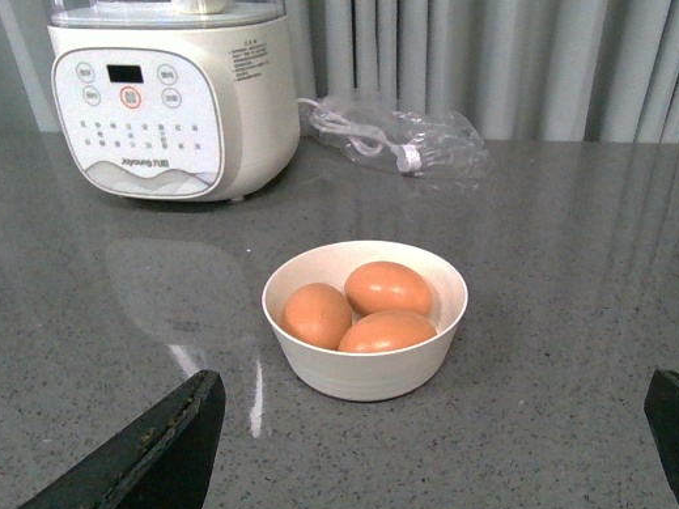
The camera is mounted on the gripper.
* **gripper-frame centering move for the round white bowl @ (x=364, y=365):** Left: 1.8 centimeters / down: 10.3 centimeters.
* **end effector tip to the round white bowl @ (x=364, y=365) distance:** 16.4 centimeters.
